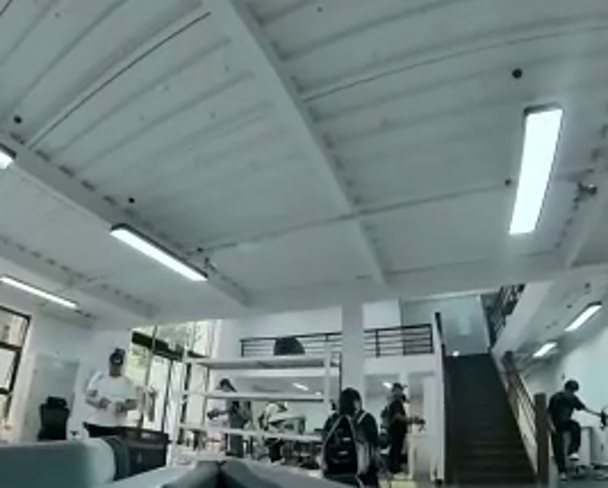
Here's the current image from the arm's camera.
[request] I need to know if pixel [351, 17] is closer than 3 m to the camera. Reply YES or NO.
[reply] YES.
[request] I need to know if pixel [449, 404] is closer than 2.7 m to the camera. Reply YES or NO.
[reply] NO.
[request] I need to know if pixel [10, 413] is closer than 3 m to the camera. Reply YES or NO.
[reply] NO.
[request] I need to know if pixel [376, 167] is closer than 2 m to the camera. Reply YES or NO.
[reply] NO.
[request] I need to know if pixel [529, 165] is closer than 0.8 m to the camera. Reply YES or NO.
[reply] NO.
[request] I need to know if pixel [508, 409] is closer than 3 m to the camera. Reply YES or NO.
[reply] NO.
